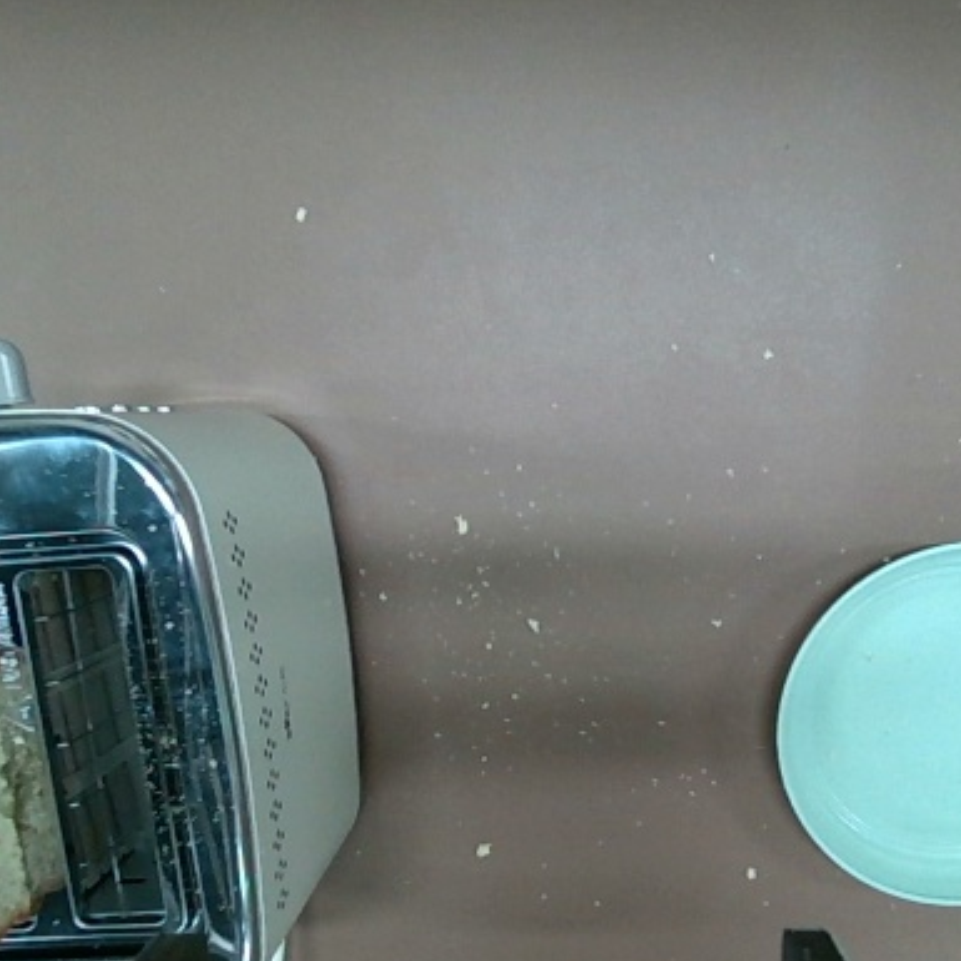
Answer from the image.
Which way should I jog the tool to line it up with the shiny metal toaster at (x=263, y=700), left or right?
Left.
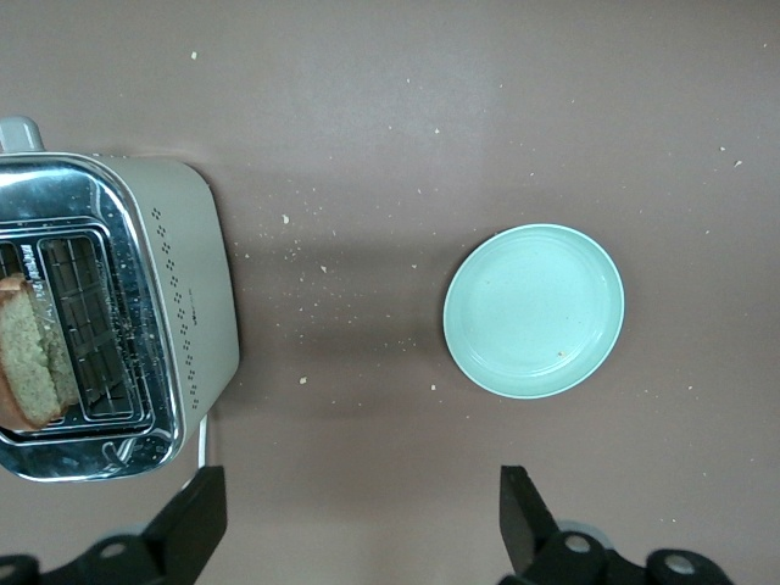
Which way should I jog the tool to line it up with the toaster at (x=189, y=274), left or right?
Left.
